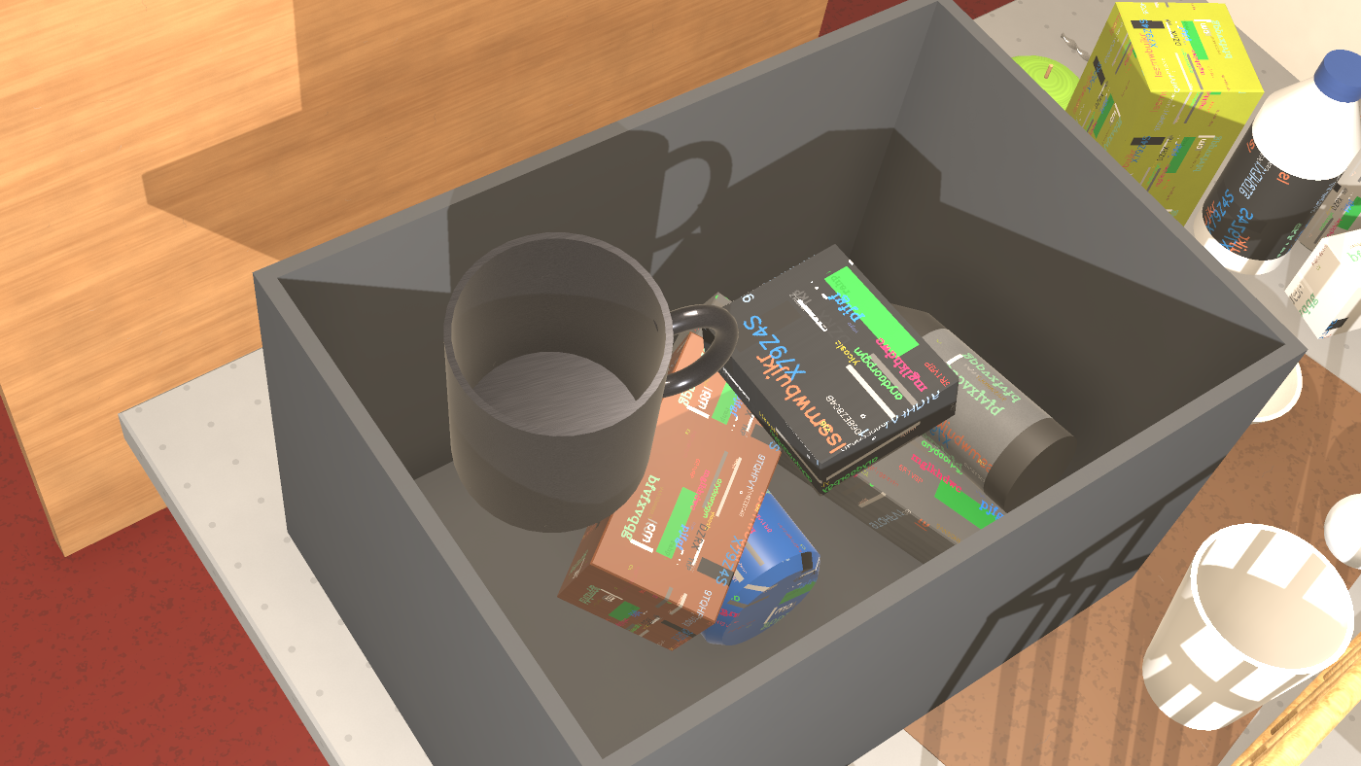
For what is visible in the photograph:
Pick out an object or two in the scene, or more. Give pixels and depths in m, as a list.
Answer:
- cup (1255, 614): 0.857 m

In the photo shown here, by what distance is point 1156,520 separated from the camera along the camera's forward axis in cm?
81.8

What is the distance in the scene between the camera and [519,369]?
2.459 feet

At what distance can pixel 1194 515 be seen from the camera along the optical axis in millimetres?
935

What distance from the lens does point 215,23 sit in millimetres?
1122

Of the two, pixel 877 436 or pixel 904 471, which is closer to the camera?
pixel 877 436

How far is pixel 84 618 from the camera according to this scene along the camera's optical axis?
57.51 inches

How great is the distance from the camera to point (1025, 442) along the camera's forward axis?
0.832m

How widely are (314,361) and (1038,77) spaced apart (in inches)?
21.58

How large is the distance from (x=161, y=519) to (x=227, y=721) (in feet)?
0.709

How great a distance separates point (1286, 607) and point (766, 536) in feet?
0.901

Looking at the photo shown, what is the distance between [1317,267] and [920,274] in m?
0.266

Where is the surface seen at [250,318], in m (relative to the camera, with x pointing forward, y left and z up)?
(1.396, 0.369, 0.055)

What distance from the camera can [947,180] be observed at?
880 mm

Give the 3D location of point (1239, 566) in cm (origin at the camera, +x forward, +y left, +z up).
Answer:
(83.9, -28.8, -9.4)

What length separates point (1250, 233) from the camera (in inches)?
40.10

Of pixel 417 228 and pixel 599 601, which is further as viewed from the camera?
pixel 599 601
